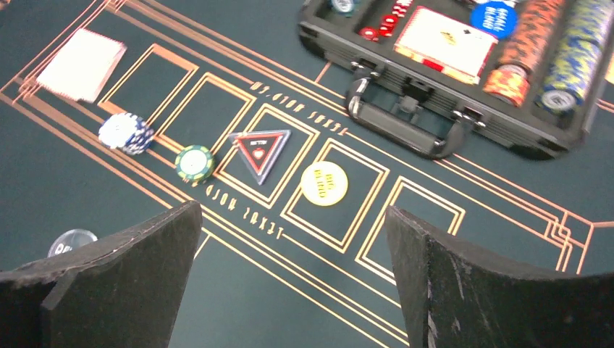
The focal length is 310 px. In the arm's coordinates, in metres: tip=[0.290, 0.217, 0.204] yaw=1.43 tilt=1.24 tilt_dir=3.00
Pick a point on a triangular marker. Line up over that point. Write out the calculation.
Triangular marker: pixel (258, 145)
Going straight down, the gripper lands at: (300, 253)
Gap right in the picture ≈ -0.048 m
Gap up in the picture ≈ 0.119 m
Picture right, in the arm's axes = (cos(yaw), sin(yaw)) = (cos(1.43), sin(1.43)) = (0.140, 0.990)
Picture up, in the arm's axes = (-sin(yaw), cos(yaw)) = (-0.990, 0.140)
Move = gap right × picture right + gap up × picture up = -0.048 × (0.140, 0.990) + 0.119 × (-0.990, 0.140) = (-0.125, -0.031) m
Goal = tip + move = (0.290, 0.217) + (-0.125, -0.031) = (0.165, 0.186) m
Distance to move = √((-0.125)² + (-0.031)²) = 0.129 m
Lined up to begin with (within 0.02 m)? 0.129 ≥ 0.02, so no
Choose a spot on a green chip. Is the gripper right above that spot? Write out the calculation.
Green chip: pixel (195, 162)
Going straight down, the gripper lands at: (300, 253)
Gap right in the picture ≈ -0.114 m
Gap up in the picture ≈ 0.094 m
Picture right, in the arm's axes = (cos(yaw), sin(yaw)) = (cos(1.43), sin(1.43)) = (0.140, 0.990)
Picture up, in the arm's axes = (-sin(yaw), cos(yaw)) = (-0.990, 0.140)
Move = gap right × picture right + gap up × picture up = -0.114 × (0.140, 0.990) + 0.094 × (-0.990, 0.140) = (-0.109, -0.100) m
Goal = tip + move = (0.290, 0.217) + (-0.109, -0.100) = (0.181, 0.117) m
Distance to move = √((-0.109)² + (-0.100)²) = 0.148 m
Lined up (within 0.02 m)? 0.148 ≥ 0.02, so no
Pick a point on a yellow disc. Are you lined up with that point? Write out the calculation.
Yellow disc: pixel (325, 177)
Going straight down, the gripper lands at: (300, 253)
Gap right in the picture ≈ 0.027 m
Gap up in the picture ≈ 0.082 m
Picture right, in the arm's axes = (cos(yaw), sin(yaw)) = (cos(1.43), sin(1.43)) = (0.140, 0.990)
Picture up, in the arm's axes = (-sin(yaw), cos(yaw)) = (-0.990, 0.140)
Move = gap right × picture right + gap up × picture up = 0.027 × (0.140, 0.990) + 0.082 × (-0.990, 0.140) = (-0.077, 0.038) m
Goal = tip + move = (0.290, 0.217) + (-0.077, 0.038) = (0.213, 0.255) m
Distance to move = √((-0.077)² + 0.038²) = 0.086 m
Lined up (within 0.02 m)? 0.086 ≥ 0.02, so no
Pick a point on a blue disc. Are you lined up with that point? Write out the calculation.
Blue disc: pixel (493, 14)
Going straight down, the gripper lands at: (300, 253)
Gap right in the picture ≈ 0.219 m
Gap up in the picture ≈ 0.253 m
Picture right, in the arm's axes = (cos(yaw), sin(yaw)) = (cos(1.43), sin(1.43)) = (0.140, 0.990)
Picture up, in the arm's axes = (-sin(yaw), cos(yaw)) = (-0.990, 0.140)
Move = gap right × picture right + gap up × picture up = 0.219 × (0.140, 0.990) + 0.253 × (-0.990, 0.140) = (-0.220, 0.252) m
Goal = tip + move = (0.290, 0.217) + (-0.220, 0.252) = (0.070, 0.469) m
Distance to move = √((-0.220)² + 0.252²) = 0.335 m
Lined up (within 0.02 m)? 0.335 ≥ 0.02, so no
